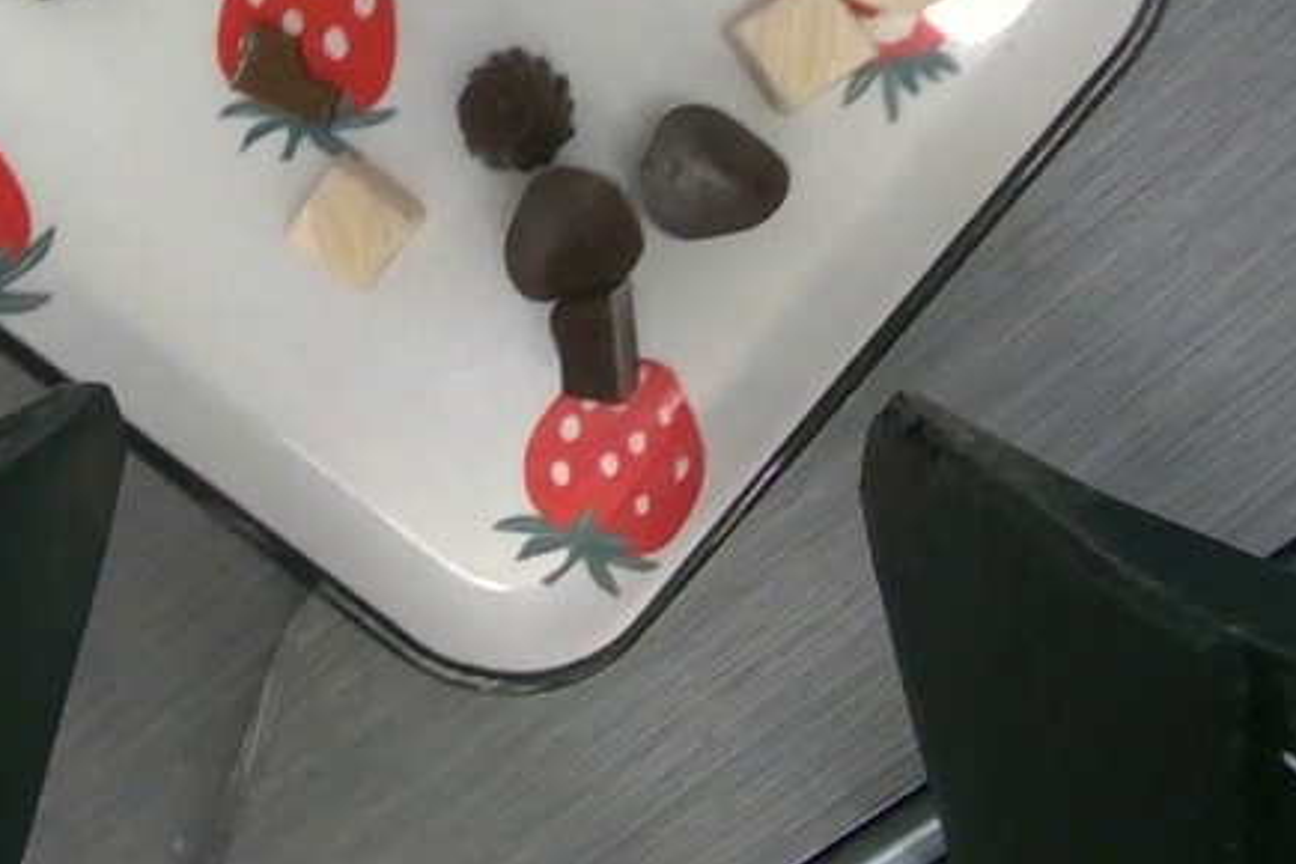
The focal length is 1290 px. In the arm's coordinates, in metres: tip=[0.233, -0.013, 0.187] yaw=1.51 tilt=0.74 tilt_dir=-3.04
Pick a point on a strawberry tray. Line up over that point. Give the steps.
Strawberry tray: at (183, 308)
Going straight down, the gripper lands at: (590, 248)
Offset right in the image ≈ -0.109 m
Offset up in the image ≈ -0.020 m
Image right, in the arm's axes = (cos(yaw), sin(yaw)) = (cos(1.51), sin(1.51)) = (0.061, 0.998)
Image up, in the arm's axes = (-sin(yaw), cos(yaw)) = (-0.998, 0.061)
Move = offset right × image right + offset up × image up = -0.109 × (0.061, 0.998) + (-0.020) × (-0.998, 0.061) = (0.013, -0.110) m
Goal = tip + move = (0.233, -0.013) + (0.013, -0.110) = (0.246, -0.123) m
Length of the move = √(0.013² + (-0.110)²) = 0.111 m
Lined up before the move (within 0.02 m)? 0.111 ≥ 0.02, so no
